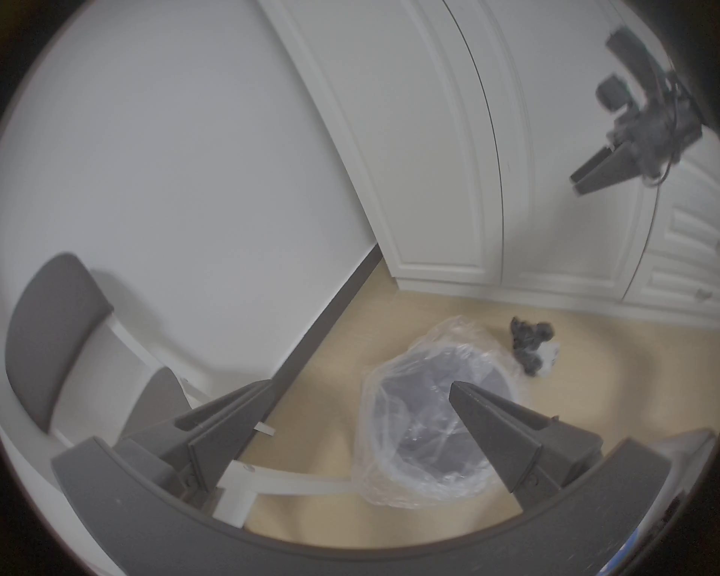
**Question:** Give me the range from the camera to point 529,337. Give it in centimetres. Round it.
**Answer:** Depth: 33 cm.

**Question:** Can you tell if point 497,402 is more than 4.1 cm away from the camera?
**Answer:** Yes

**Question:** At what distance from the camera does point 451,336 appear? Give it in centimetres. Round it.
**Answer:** Approximately 32 cm.

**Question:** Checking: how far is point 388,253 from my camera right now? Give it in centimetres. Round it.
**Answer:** Somewhere near 69 cm.

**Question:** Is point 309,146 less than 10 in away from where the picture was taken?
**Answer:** No

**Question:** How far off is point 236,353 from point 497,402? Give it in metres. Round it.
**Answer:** Close to 0.65 m.

